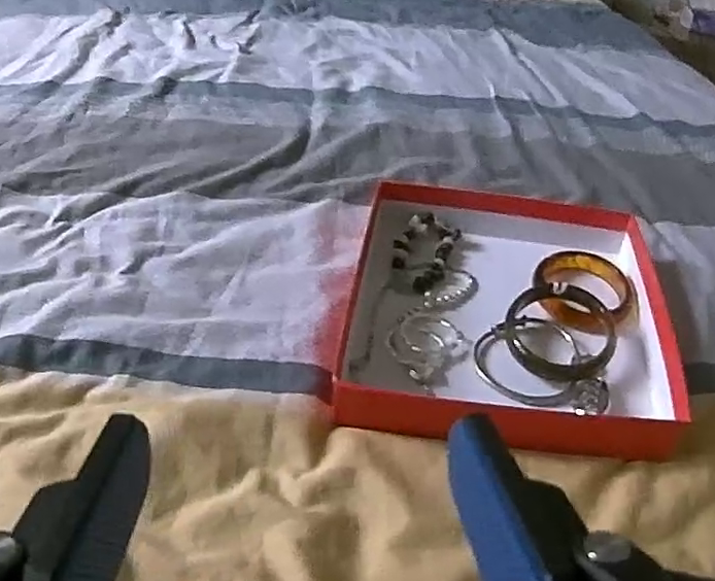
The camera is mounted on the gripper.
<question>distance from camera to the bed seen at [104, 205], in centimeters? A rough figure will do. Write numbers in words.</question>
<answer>forty-eight centimetres</answer>
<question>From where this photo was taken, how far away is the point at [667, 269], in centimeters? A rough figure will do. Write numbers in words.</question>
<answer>forty-seven centimetres</answer>
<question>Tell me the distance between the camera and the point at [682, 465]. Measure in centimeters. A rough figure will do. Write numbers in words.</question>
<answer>thirty-three centimetres</answer>
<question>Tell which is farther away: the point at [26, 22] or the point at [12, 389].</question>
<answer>the point at [26, 22]</answer>
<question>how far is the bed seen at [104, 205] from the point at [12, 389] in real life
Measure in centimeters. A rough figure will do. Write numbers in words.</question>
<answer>twenty centimetres</answer>
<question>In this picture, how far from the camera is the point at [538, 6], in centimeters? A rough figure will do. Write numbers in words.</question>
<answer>one hundred nineteen centimetres</answer>
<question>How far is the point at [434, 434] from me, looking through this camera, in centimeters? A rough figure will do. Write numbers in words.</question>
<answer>thirty-four centimetres</answer>
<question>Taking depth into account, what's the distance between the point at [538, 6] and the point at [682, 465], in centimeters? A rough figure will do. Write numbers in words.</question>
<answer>one hundred twelve centimetres</answer>
